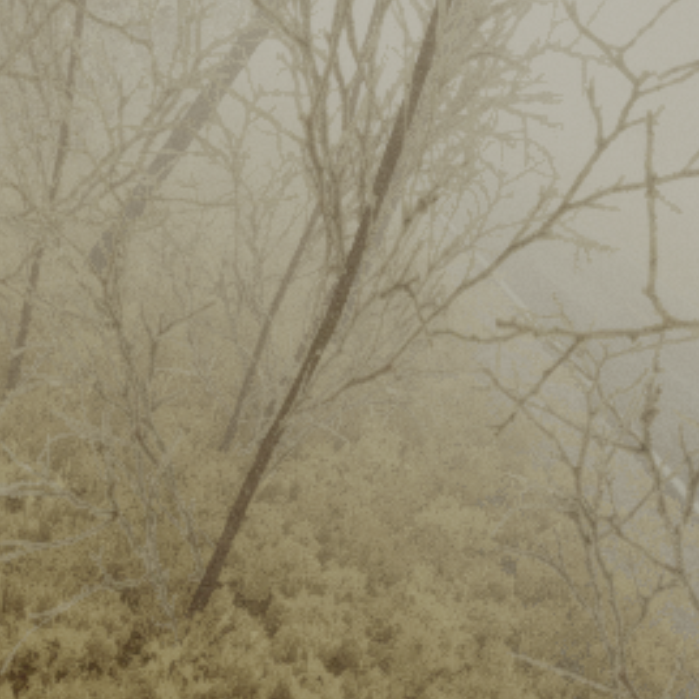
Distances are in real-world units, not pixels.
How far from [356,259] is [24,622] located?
332 cm

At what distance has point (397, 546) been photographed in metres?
8.73

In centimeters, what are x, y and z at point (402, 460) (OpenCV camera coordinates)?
(53, 130, 972)

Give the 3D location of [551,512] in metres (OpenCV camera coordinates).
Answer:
(2.24, 1.95, 10.27)

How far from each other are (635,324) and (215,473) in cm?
1433

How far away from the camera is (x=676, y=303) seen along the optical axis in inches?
962

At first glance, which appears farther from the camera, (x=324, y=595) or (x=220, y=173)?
(x=220, y=173)

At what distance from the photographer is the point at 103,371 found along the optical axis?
8876 millimetres

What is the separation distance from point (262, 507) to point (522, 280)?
1354 centimetres

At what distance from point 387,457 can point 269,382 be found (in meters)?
2.05

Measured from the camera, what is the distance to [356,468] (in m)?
9.10

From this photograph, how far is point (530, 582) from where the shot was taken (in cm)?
848

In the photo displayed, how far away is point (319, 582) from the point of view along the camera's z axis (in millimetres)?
7450

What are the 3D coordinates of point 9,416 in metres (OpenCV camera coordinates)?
(-3.20, 0.63, 7.35)

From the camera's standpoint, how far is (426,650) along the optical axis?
6707 millimetres

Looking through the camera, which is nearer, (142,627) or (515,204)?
(142,627)

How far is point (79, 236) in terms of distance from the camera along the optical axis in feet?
40.2

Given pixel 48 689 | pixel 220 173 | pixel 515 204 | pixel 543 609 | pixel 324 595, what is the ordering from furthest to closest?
pixel 515 204 > pixel 220 173 > pixel 543 609 > pixel 324 595 > pixel 48 689

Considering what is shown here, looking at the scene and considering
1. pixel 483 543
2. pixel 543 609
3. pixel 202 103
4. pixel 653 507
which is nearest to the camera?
pixel 543 609

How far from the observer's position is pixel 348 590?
24.6 feet

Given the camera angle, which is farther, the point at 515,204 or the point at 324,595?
the point at 515,204

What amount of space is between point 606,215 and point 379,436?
27.0 meters
